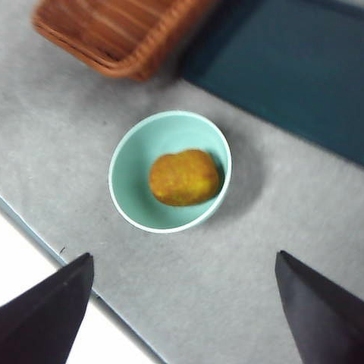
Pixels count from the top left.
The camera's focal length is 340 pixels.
With respect to the gripper, is the black tray seen at (314, 84) located on the left or on the right?
=> Right.
In the wrist cam, what up/down offset separates the end effector's pointing axis from the black tray seen at (314, 84)? A rough figure will do. Spell it out.
=> Four centimetres up.
How far does the hand need to go straight ahead to be even with the black tray seen at (314, 84)? A rough figure will do. Spell it out.
=> Twenty-six centimetres.
